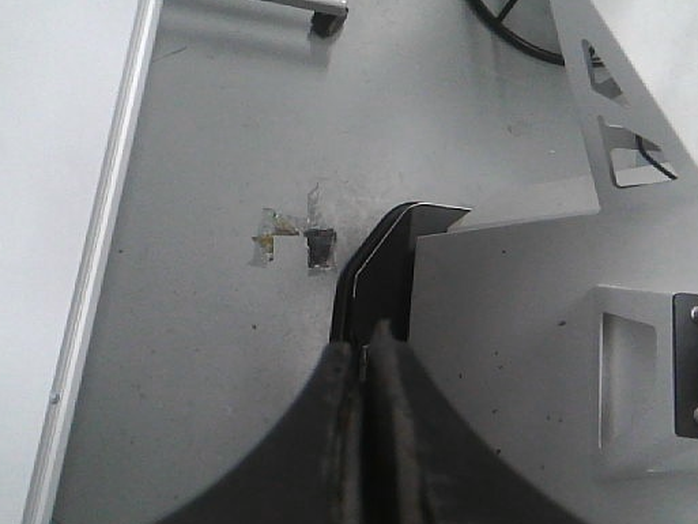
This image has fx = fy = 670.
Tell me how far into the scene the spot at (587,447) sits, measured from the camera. approximately 541 millimeters
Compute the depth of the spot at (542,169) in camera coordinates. approximately 1184 millimeters
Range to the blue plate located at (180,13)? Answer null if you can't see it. null
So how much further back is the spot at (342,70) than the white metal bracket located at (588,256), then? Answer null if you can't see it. approximately 592 millimeters
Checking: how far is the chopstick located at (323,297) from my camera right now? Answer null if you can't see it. null
